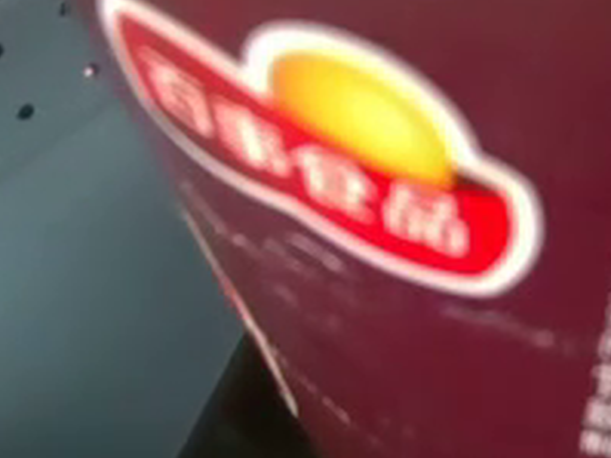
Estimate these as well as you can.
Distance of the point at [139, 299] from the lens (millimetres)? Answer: Depth: 364 millimetres.
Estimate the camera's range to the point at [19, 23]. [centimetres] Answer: Somewhere near 29.7 centimetres.
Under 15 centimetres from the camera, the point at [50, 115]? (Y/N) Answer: N.
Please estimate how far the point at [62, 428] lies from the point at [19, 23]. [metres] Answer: It's about 0.143 metres.
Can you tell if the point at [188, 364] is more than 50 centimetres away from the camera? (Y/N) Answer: N.
